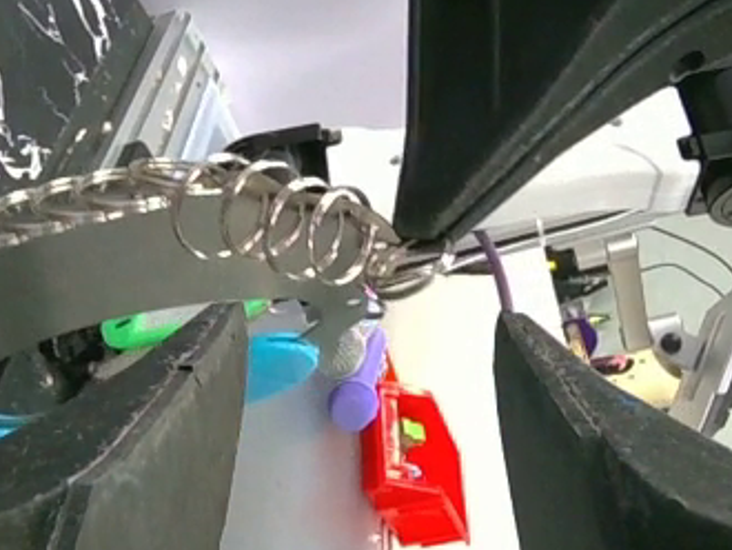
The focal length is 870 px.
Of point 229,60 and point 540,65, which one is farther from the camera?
The farther one is point 229,60.
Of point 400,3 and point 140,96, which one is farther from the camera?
The farther one is point 400,3.
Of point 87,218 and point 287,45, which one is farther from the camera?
The farther one is point 287,45.
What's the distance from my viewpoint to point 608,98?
Maybe 207 millimeters.
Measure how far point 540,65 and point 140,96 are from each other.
467 millimeters
